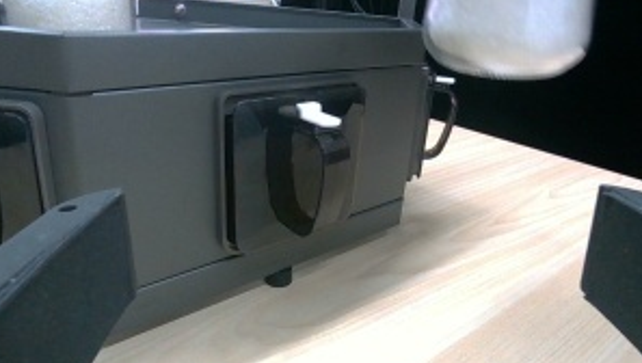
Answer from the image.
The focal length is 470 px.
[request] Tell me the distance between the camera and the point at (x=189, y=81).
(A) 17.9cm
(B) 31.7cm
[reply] (A)
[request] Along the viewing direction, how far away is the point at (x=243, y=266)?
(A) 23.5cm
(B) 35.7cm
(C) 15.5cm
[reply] (A)
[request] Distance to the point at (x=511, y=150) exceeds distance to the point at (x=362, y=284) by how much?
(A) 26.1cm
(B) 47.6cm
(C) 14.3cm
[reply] (A)
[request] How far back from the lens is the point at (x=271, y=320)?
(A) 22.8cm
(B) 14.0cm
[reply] (A)
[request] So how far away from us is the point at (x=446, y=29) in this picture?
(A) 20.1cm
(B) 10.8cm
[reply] (A)
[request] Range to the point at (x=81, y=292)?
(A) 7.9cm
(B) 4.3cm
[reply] (A)
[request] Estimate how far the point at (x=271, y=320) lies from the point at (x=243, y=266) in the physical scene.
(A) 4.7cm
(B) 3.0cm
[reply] (B)
